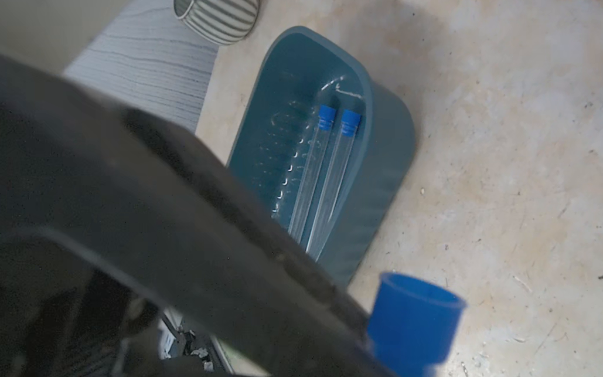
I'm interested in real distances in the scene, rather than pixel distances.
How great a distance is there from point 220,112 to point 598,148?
18.28 inches

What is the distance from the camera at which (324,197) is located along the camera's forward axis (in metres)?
0.366

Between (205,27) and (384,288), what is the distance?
47.0 cm

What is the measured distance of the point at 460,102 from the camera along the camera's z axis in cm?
26.7

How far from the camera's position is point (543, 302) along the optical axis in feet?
0.678

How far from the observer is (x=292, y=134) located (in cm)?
39.6

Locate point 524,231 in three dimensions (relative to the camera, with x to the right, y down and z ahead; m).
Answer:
(0.137, 0.025, 0.220)

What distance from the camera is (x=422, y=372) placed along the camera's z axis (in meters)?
0.061

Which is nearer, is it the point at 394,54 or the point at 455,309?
the point at 455,309

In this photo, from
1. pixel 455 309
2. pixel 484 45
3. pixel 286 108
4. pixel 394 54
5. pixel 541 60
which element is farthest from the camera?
pixel 286 108

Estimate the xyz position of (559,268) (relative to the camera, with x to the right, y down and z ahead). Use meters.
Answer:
(0.149, 0.043, 0.201)

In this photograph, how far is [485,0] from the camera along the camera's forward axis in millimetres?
260

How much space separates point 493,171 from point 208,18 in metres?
0.364

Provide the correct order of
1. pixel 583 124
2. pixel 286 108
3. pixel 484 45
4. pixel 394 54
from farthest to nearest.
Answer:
1. pixel 286 108
2. pixel 394 54
3. pixel 484 45
4. pixel 583 124

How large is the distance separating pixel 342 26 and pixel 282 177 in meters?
0.149

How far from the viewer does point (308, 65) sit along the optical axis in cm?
35.6

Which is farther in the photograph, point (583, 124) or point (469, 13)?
point (469, 13)

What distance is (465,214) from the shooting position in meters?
0.254

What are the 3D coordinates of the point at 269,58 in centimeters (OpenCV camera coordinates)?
(-2.3, -10.1, 35.3)

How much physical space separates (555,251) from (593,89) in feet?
0.288

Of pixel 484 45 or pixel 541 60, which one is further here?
pixel 484 45

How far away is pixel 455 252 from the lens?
257 millimetres

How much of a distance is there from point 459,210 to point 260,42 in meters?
0.338
